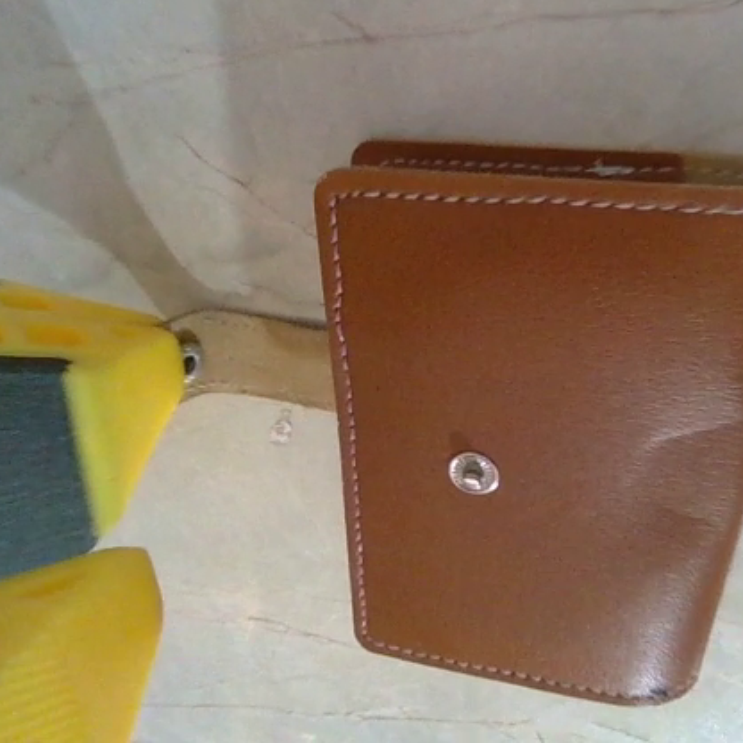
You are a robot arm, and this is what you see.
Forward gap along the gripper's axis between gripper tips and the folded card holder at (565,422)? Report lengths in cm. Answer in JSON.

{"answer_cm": 2.8}

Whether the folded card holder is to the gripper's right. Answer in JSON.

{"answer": true}

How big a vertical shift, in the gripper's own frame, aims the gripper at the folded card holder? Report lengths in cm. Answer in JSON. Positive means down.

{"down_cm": -0.6}

